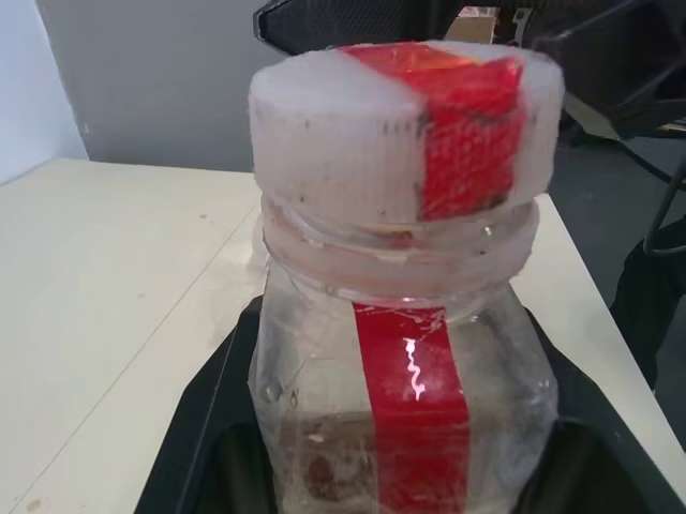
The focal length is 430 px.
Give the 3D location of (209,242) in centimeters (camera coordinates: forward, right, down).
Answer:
(48.3, -15.7, -1.9)

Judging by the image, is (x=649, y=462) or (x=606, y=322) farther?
(x=606, y=322)

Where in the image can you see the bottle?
(408, 352)

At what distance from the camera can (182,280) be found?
420mm

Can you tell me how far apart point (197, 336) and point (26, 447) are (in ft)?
0.43

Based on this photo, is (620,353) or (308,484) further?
(620,353)

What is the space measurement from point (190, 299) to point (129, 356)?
78 mm

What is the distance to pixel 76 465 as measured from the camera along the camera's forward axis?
0.841 ft

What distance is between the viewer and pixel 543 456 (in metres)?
0.06

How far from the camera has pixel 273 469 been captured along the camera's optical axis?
61 mm

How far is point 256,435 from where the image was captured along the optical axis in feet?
0.20

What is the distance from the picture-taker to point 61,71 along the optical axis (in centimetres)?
73.8

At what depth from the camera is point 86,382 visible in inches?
12.23

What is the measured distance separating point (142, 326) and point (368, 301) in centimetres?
35.5

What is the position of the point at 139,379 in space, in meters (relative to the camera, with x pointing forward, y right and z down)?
(0.313, -0.155, 0.091)

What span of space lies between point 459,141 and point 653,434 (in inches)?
12.43

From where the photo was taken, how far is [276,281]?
0.07 meters
